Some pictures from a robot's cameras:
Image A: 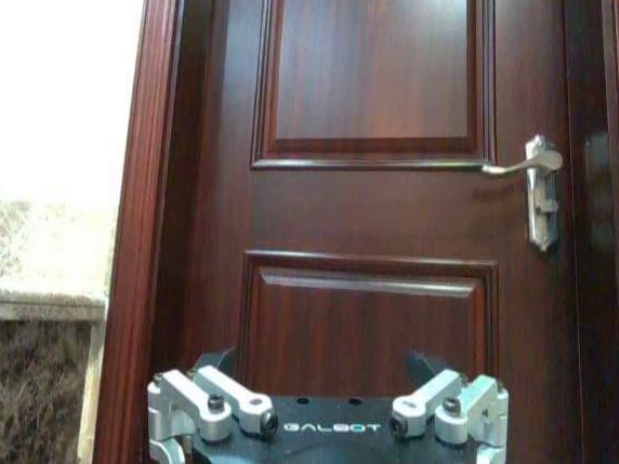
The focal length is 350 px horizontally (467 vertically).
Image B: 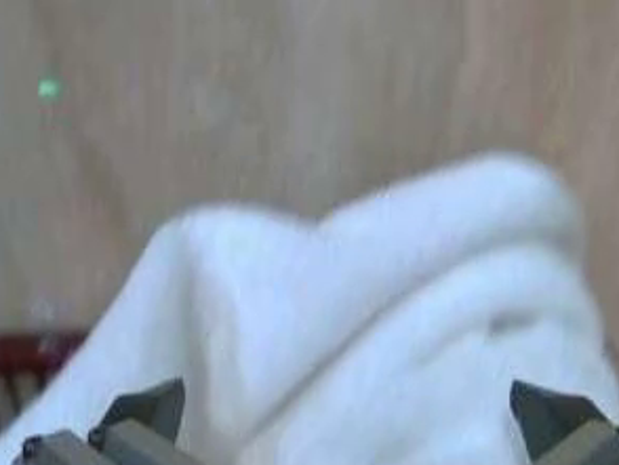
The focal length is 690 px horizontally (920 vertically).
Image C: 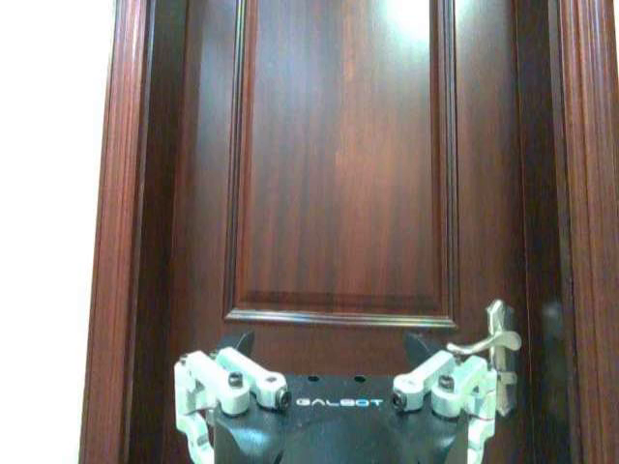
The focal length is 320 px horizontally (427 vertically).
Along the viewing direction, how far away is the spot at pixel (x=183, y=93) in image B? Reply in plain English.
The spot at pixel (x=183, y=93) in image B has a depth from the camera of 30.3 cm.

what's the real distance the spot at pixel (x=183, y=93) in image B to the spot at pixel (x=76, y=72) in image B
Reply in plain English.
The straight-line distance between the spot at pixel (x=183, y=93) in image B and the spot at pixel (x=76, y=72) in image B is 4.7 cm.

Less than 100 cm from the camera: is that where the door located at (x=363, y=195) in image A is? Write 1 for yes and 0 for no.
1

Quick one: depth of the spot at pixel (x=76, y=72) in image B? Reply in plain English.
In camera coordinates, the spot at pixel (x=76, y=72) in image B has a depth of 29.6 cm.

